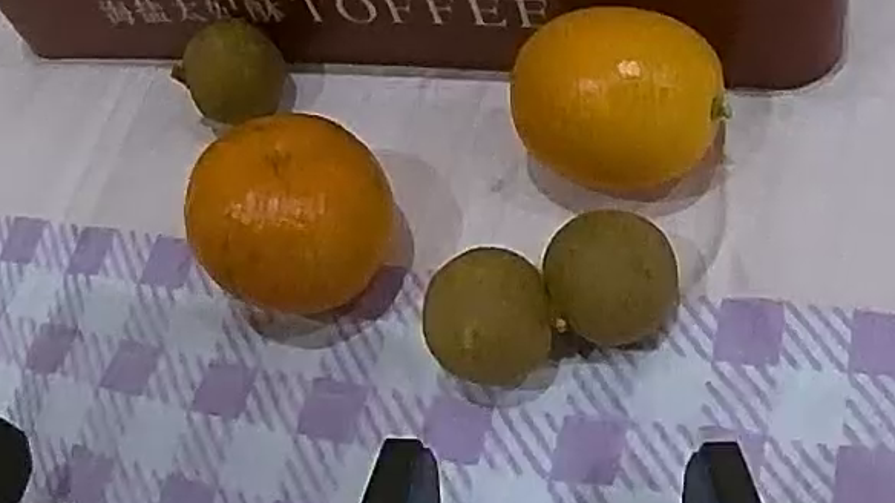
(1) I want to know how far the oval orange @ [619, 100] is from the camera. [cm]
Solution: about 17.0 cm
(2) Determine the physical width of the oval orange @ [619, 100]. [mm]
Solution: about 41 mm
